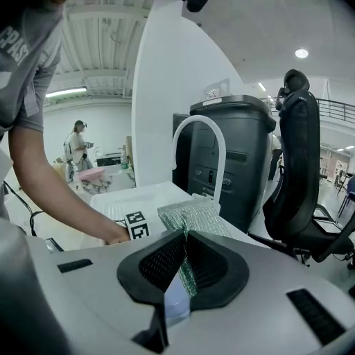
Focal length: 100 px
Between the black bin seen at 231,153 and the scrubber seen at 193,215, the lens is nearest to the scrubber.
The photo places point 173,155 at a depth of 37.4 centimeters.
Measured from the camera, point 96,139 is 294.7 centimeters away.
